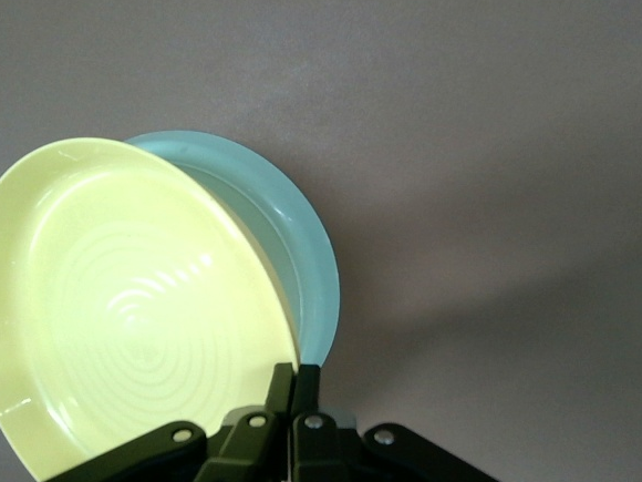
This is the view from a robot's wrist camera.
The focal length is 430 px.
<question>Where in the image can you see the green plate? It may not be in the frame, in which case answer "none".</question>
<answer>(303,245)</answer>
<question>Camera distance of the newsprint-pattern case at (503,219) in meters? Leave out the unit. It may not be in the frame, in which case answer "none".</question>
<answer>none</answer>
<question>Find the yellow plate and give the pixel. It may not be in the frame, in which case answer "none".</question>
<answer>(126,311)</answer>
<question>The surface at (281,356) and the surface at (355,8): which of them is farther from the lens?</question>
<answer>surface at (355,8)</answer>
